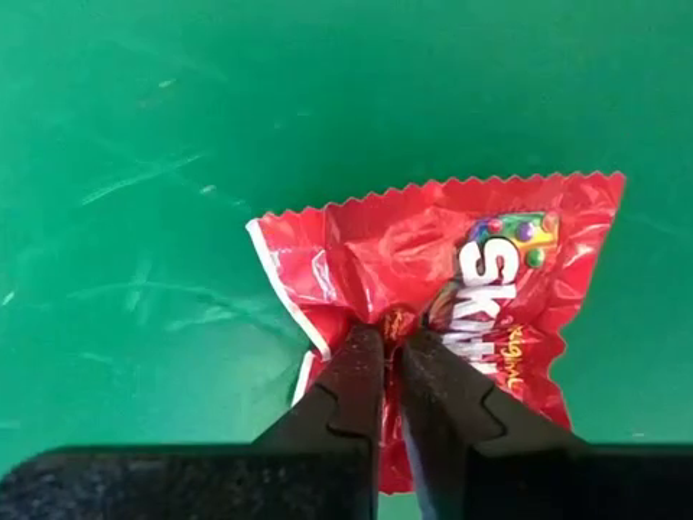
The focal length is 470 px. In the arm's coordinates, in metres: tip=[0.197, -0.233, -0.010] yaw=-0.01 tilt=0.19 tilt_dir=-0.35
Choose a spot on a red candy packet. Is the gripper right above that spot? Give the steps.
Red candy packet: pixel (438, 282)
Where the gripper would land: (391, 346)
Offset right in the picture: about 0.006 m
Offset up in the picture: about 0.021 m
Picture right, in the arm's axes = (cos(yaw), sin(yaw)) = (cos(-0.01), sin(-0.01)) = (1.000, -0.010)
Picture up, in the arm's axes = (-sin(yaw), cos(yaw)) = (0.010, 1.000)
Move = offset right * picture right + offset up * picture up = 0.006 * (1.000, -0.010) + 0.021 * (0.010, 1.000) = (0.006, 0.021) m
Target = tip + move = (0.197, -0.233) + (0.006, 0.021) = (0.203, -0.212) m
Length of the move = sqrt(0.006^2 + 0.021^2) = 0.022 m
Lined up (within 0.02 m)? 0.022 >= 0.02, so no
